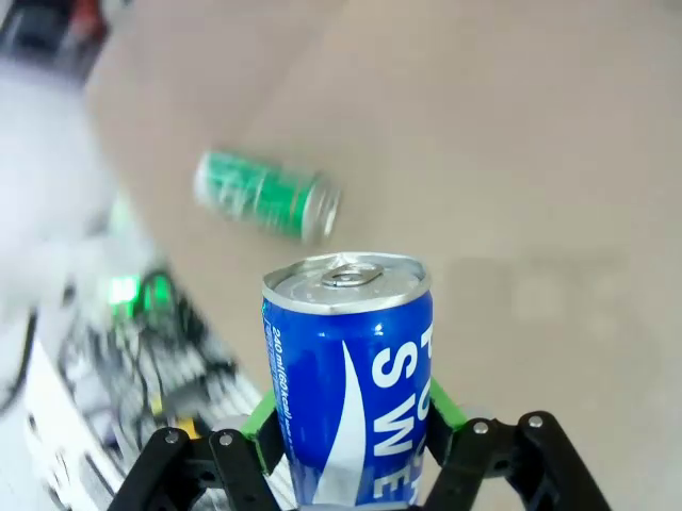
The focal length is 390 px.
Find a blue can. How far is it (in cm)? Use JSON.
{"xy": [346, 374], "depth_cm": 9.4}
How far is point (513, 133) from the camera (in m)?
0.270
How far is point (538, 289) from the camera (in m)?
0.268
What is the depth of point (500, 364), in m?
0.282
